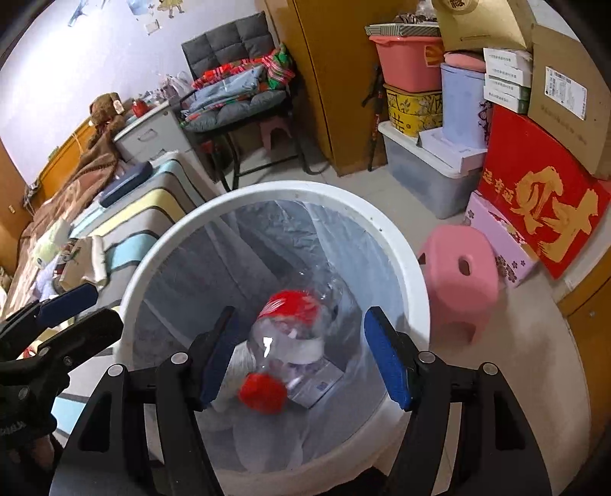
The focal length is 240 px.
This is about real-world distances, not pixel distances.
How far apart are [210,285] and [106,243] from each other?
19.3cm

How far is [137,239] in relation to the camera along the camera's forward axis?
0.763 ft

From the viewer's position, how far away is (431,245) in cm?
50.1

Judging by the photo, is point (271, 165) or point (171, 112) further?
point (271, 165)

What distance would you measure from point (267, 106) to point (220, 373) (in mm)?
848

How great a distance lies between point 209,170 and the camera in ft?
3.882

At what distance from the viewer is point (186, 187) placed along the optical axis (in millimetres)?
371

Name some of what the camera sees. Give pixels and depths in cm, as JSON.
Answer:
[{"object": "bin", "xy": [267, 194], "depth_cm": 20.6}]

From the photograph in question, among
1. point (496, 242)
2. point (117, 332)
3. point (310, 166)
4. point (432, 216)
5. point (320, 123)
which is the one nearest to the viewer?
point (117, 332)

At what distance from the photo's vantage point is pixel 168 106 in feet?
2.689

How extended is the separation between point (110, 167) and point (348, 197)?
1.243 m

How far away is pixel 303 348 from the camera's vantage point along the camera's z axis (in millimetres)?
185

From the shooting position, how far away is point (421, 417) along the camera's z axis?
45 millimetres

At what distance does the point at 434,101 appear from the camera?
560mm

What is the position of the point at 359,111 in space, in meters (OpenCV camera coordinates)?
(0.233, -0.544, 0.768)

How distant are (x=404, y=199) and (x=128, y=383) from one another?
0.940 m

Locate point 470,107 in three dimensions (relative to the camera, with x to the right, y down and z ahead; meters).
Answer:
(0.472, -0.400, 0.425)

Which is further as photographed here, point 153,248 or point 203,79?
point 203,79
